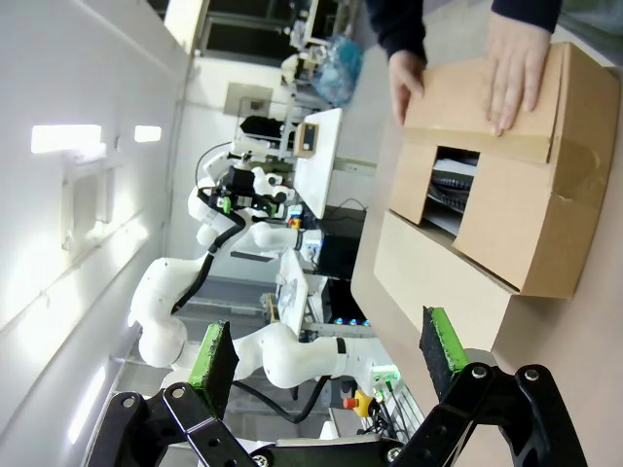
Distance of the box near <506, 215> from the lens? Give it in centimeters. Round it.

Around 31 centimeters.

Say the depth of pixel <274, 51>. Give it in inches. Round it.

Around 241 inches.

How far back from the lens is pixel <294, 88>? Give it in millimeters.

Around 5122 millimeters.

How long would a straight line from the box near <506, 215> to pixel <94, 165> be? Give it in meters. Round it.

Around 3.33 meters.

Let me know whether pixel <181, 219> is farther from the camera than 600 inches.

No.

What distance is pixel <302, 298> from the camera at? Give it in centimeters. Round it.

Around 205 centimeters.

